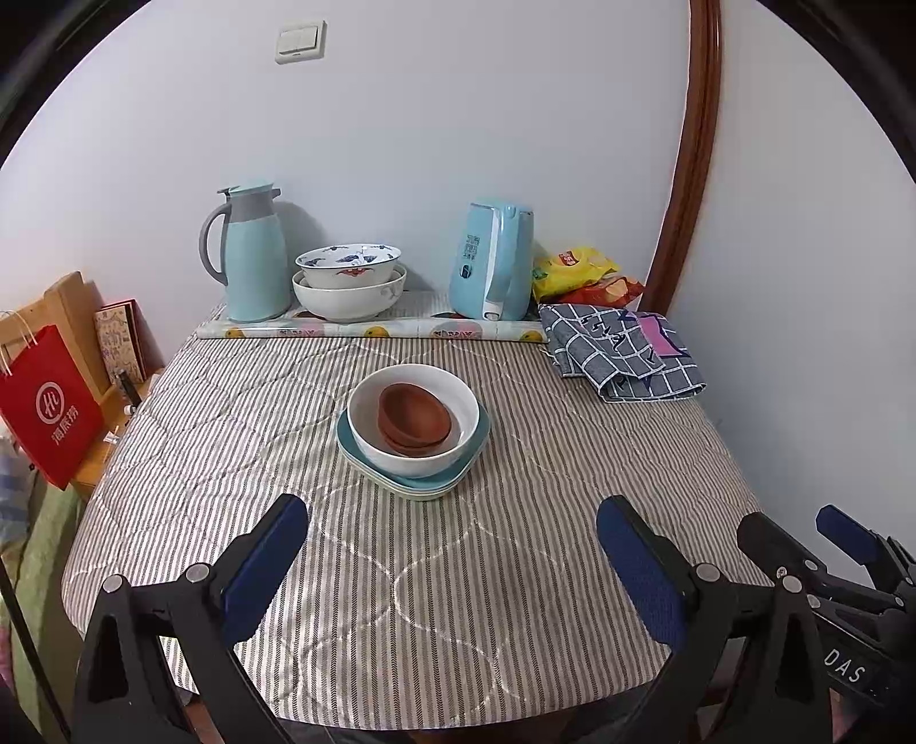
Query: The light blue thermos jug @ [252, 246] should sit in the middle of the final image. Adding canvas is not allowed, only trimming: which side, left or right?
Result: right
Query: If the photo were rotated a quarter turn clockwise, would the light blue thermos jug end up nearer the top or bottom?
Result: top
